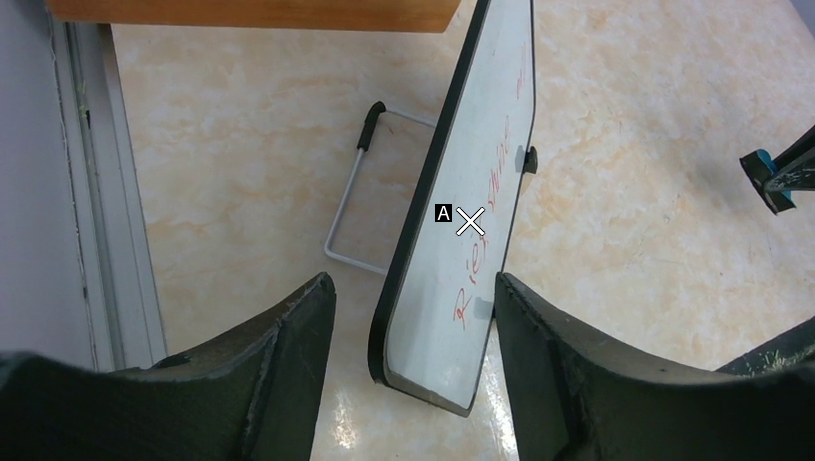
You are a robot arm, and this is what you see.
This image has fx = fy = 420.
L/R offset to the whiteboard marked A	Right: 2.9 cm.
